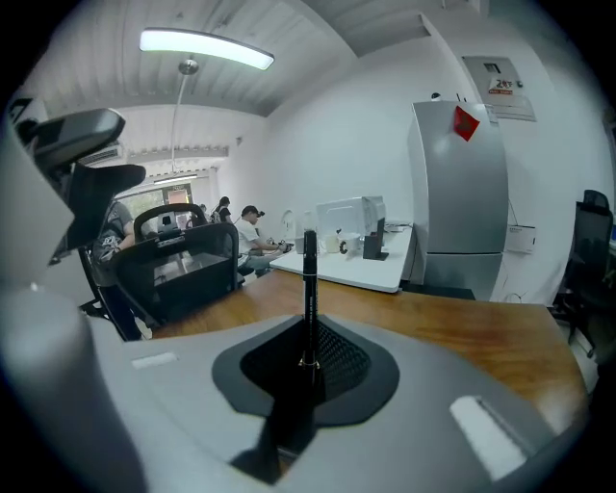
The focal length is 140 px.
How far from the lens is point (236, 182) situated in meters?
3.102

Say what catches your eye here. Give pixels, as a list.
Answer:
- thin black marker (311, 280)

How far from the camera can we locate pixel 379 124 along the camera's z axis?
103.9 centimetres

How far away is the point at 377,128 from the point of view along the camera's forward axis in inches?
41.95

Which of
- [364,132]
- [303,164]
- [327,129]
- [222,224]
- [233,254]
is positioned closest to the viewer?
[222,224]

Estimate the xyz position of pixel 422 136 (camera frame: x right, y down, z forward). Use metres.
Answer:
(0.566, -0.545, 0.516)

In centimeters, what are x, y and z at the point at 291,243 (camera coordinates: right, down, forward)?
(-26.7, -2.4, 213.3)

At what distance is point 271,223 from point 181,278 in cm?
218.0

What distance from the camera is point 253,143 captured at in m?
2.335

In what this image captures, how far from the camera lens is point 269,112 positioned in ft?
6.099

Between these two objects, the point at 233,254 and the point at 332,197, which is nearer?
the point at 233,254

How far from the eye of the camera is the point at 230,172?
10.584 ft

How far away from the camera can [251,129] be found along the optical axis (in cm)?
227.4

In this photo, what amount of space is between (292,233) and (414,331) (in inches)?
78.20

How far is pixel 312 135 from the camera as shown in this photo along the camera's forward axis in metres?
1.530

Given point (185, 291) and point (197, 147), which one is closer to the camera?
point (185, 291)

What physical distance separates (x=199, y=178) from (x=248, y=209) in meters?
3.641

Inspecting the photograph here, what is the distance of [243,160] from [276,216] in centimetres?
157.6
